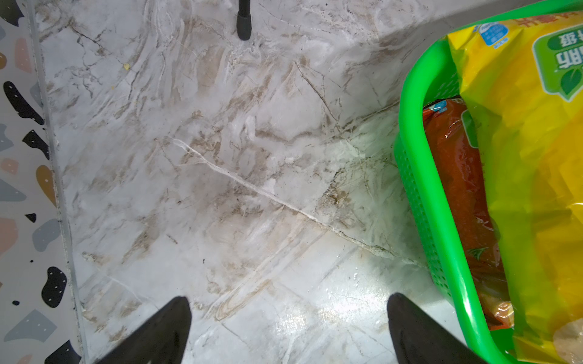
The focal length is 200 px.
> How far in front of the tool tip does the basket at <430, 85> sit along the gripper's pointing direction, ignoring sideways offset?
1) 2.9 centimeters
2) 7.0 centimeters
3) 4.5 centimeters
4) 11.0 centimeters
4
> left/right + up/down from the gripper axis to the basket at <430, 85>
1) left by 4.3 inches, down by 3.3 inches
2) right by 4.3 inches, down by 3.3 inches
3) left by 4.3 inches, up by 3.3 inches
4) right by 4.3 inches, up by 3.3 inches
4
